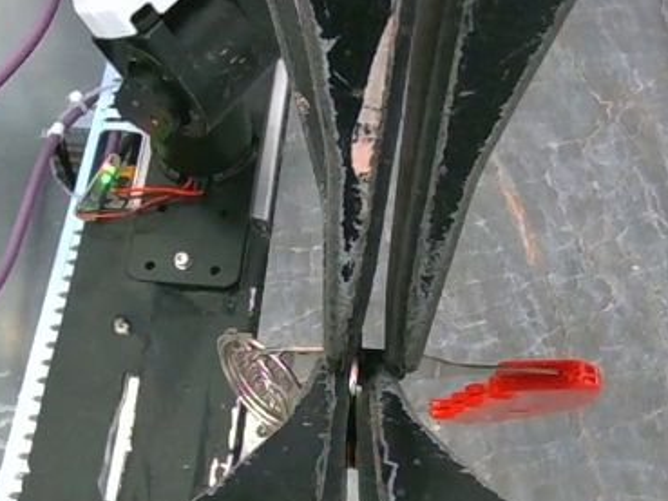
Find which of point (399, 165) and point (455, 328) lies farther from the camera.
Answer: Point (455, 328).
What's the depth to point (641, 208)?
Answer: Approx. 499 millimeters.
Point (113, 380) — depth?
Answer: Approx. 454 millimeters.
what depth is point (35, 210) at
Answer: Approx. 507 millimeters.
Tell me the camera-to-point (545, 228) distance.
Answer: Approx. 495 millimeters.
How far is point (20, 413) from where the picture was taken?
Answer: Approx. 448 millimeters.
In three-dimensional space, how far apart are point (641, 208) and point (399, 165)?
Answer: Approx. 430 millimeters.
